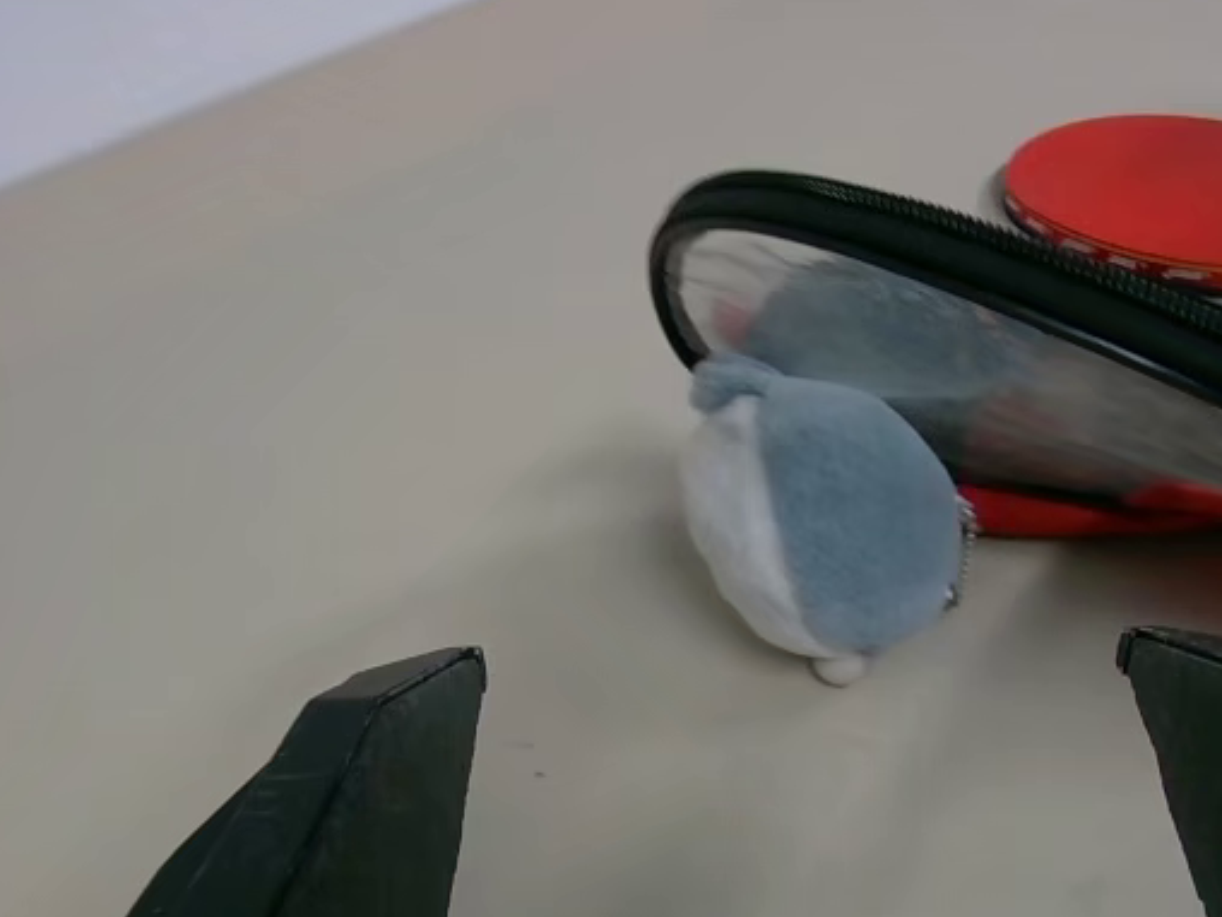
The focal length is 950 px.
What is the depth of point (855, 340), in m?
0.217
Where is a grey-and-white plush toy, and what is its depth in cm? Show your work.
Pixel: (816, 518)
Endpoints: (691, 388), (927, 624)
Size in the image = √((927 − 691)² + (624 − 388)²) = 334 px
Real size ≈ 7.9 cm
Depth = focal length × real size / size in the image = 950 × 7.9 / 334 = 22.5 cm
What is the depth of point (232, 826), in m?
0.065
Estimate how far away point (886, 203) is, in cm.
17.6
